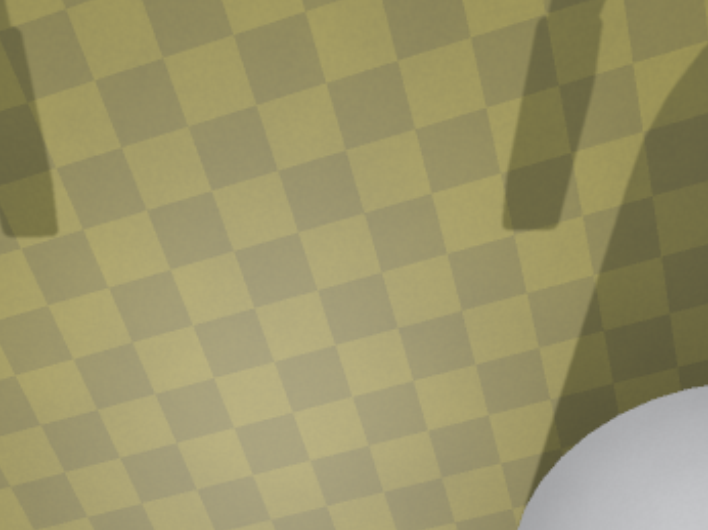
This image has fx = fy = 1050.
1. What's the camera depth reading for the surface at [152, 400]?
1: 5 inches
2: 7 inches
2
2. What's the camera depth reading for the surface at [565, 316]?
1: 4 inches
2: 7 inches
2
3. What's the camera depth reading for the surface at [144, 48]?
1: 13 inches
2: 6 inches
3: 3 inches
2
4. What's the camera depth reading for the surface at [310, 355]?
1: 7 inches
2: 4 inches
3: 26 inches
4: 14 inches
1
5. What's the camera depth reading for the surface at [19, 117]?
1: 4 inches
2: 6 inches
2
